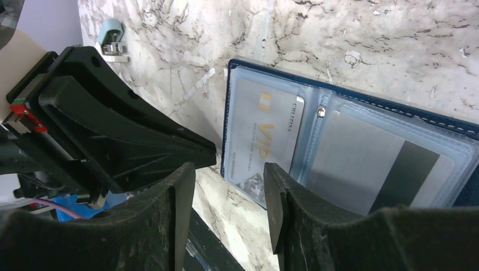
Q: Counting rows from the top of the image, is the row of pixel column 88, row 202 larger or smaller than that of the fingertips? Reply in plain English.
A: The row number is larger for pixel column 88, row 202.
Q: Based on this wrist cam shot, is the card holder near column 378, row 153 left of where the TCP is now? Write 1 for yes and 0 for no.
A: 0
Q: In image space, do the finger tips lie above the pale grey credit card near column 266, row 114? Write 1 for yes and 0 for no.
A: 0.
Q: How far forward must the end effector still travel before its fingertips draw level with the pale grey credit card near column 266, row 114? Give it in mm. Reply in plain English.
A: Projected onto the approach axis, the distance from the fingertips to the pale grey credit card near column 266, row 114 comes to 31 mm.
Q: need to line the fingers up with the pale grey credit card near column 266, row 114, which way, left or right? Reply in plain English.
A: To bring the tool in line with the pale grey credit card near column 266, row 114, nudge it right.
